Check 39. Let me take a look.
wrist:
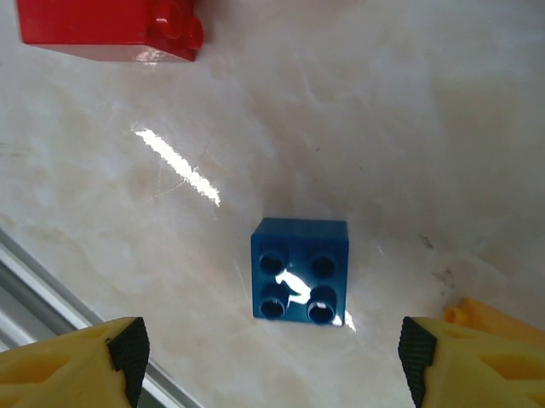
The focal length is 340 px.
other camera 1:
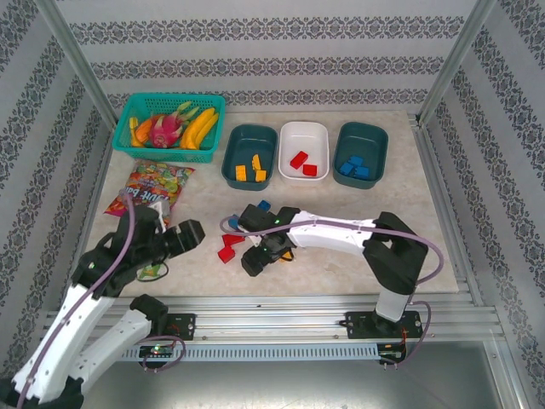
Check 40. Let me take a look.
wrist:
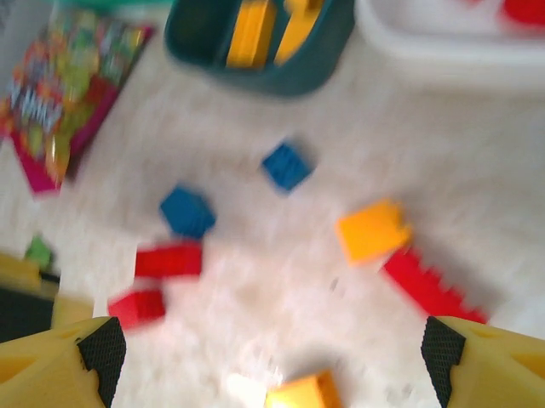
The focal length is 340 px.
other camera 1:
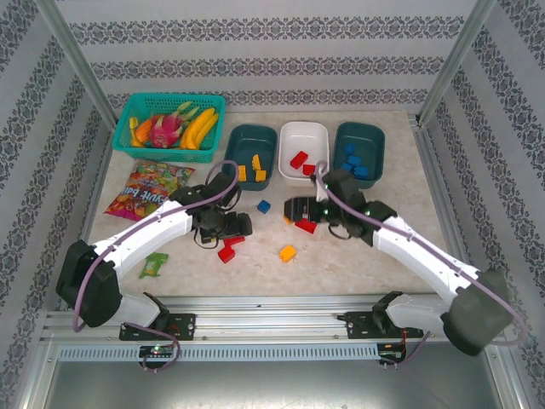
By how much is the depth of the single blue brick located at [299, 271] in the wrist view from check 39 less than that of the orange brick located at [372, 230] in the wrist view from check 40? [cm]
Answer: 11.1 centimeters
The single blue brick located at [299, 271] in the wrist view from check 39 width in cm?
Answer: 3.1 centimeters
